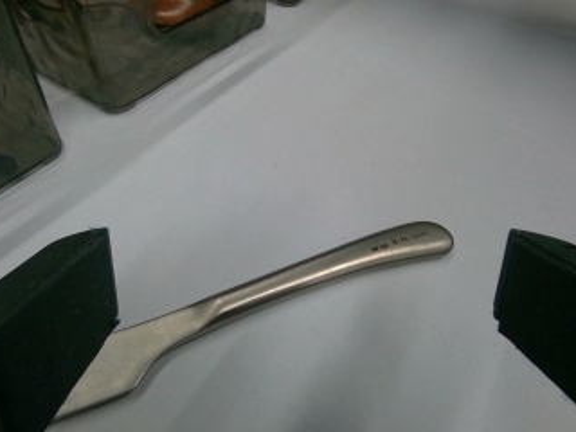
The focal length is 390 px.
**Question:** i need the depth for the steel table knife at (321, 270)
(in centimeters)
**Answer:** It's 16.0cm away.

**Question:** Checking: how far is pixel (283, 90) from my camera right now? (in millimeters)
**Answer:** The camera is 242mm from pixel (283, 90).

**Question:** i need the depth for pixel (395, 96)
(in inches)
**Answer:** Looks like 9.9in.

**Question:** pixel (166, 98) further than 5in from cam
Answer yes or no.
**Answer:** Yes.

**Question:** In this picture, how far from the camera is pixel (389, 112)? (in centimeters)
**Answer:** The camera is 24.0cm from pixel (389, 112).

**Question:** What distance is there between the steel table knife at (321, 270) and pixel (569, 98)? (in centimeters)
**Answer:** Looks like 23.3cm.

